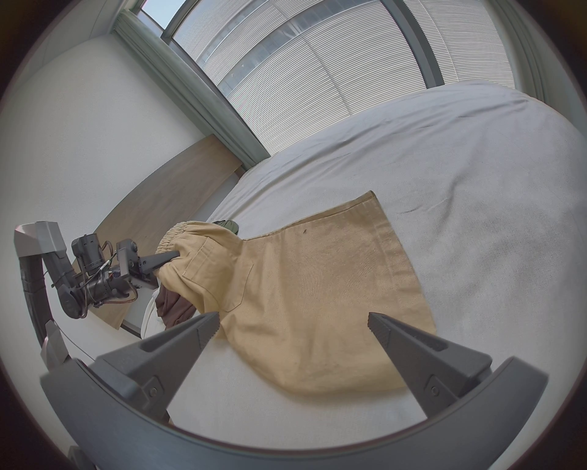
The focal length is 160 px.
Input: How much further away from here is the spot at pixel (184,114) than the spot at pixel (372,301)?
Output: Around 861 mm, I think.
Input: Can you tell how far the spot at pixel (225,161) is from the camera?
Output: Its depth is about 1216 mm.
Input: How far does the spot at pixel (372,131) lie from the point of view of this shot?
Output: About 455 mm from the camera.
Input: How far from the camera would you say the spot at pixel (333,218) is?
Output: Roughly 268 mm from the viewpoint.
